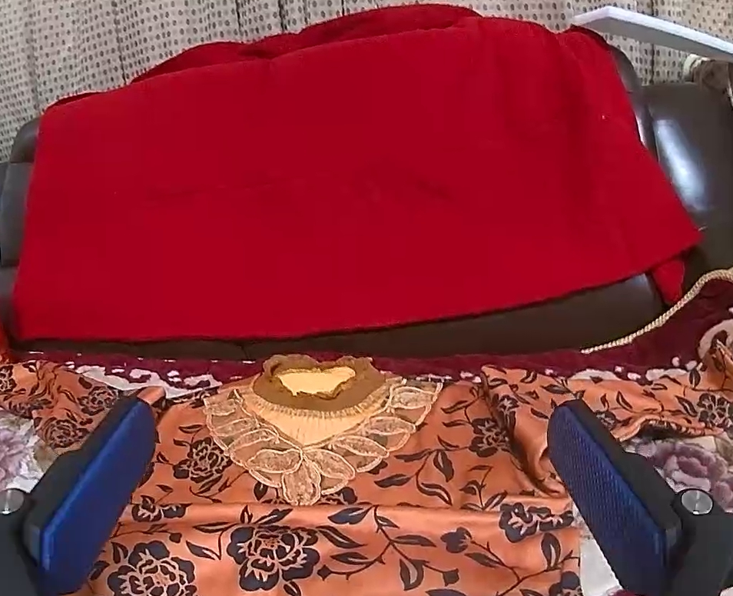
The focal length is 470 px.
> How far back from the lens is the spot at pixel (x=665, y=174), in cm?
63.0
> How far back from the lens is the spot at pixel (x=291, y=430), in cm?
48.3
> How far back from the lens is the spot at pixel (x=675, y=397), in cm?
47.1
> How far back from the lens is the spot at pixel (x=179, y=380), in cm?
62.6
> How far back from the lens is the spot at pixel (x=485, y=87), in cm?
69.6
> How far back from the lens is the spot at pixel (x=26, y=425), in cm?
50.5
